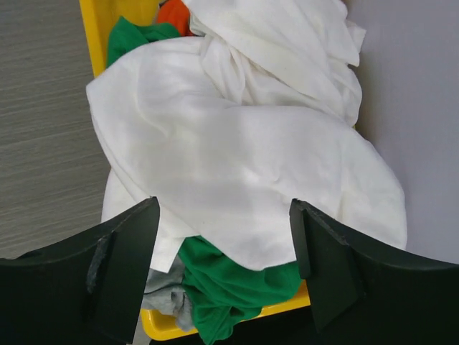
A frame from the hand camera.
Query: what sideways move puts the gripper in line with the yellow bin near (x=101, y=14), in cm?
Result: My estimate is 12.0 cm left.
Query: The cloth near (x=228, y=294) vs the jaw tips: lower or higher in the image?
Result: In the image, the cloth near (x=228, y=294) appears lower than the jaw tips.
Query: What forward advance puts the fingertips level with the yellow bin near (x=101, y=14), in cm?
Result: Looks like 20.0 cm.
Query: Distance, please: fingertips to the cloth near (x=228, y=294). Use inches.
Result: approx 5.3 in
